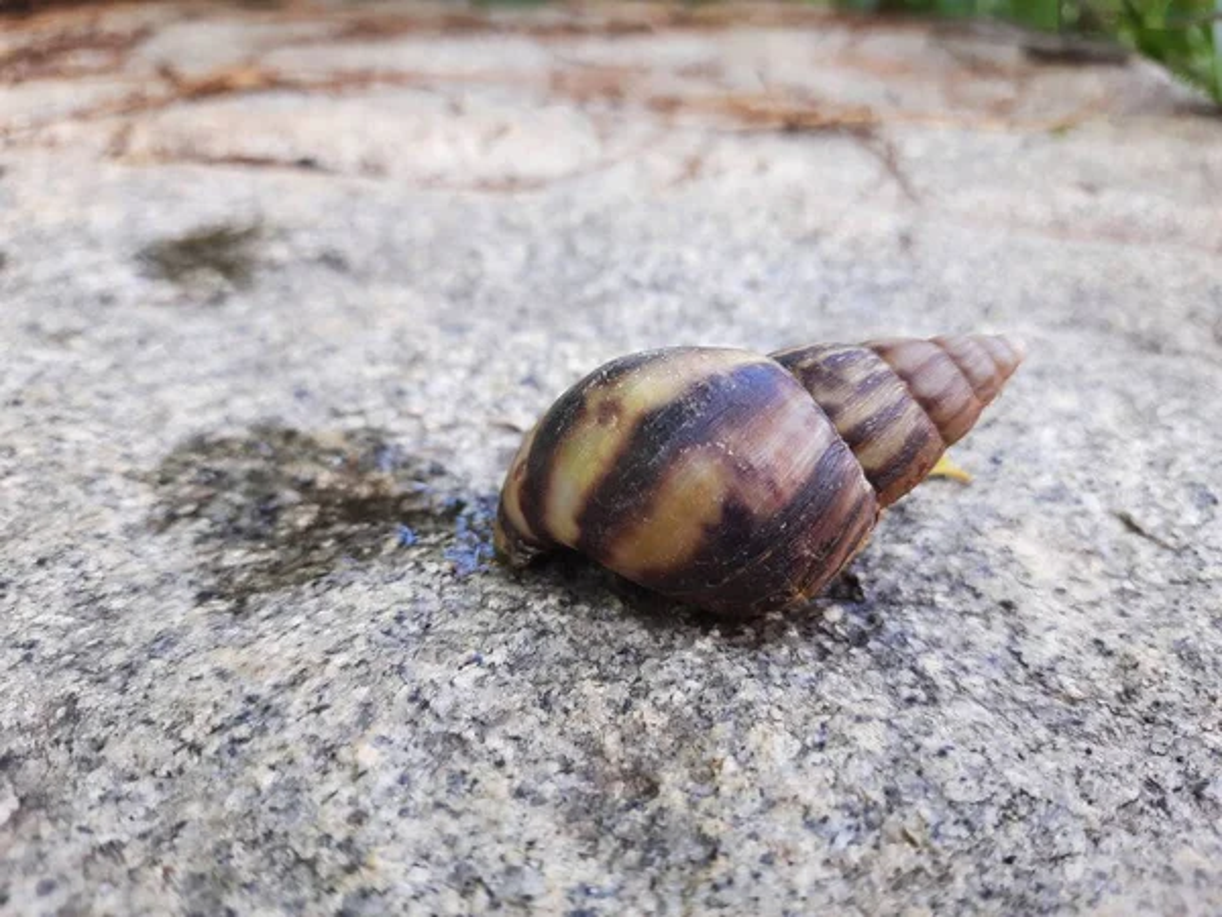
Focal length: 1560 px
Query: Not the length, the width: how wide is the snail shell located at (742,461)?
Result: The real width of the snail shell located at (742,461) is roughly 32 millimeters.
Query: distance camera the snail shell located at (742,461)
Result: The snail shell located at (742,461) is at a depth of 186 millimeters.
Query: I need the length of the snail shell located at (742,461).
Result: The true length of the snail shell located at (742,461), not its pixel size, is 66 millimeters.
